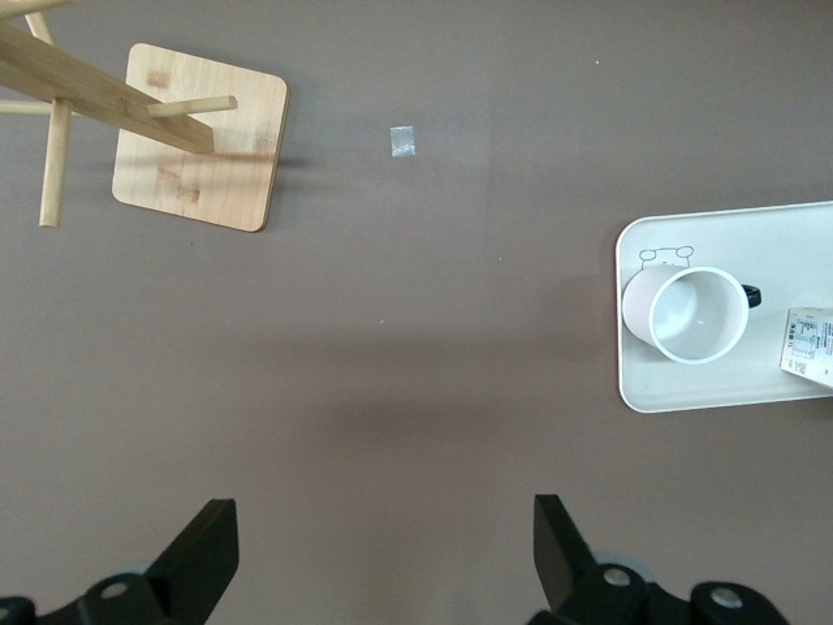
Which one, up or down in the camera frame, makes the tool point straight at the small pale scrap?
(A) up
(B) down
Answer: A
How far forward along the approach axis does the small pale scrap sit relative to the gripper's fingertips?
(A) 385 millimeters
(B) 759 millimeters
(C) 2948 millimeters
(D) 1496 millimeters
Answer: A
